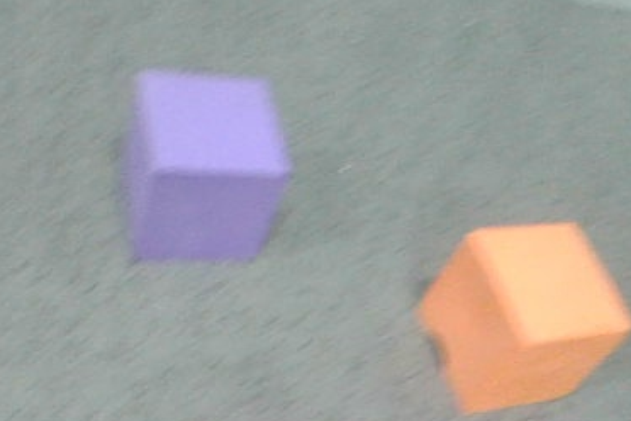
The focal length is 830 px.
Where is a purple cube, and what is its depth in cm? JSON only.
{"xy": [206, 151], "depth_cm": 36.1}
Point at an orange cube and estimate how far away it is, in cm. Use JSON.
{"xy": [523, 313], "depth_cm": 35.8}
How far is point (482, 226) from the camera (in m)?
0.477
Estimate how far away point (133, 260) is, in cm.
39.2
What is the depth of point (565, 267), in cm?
38.2
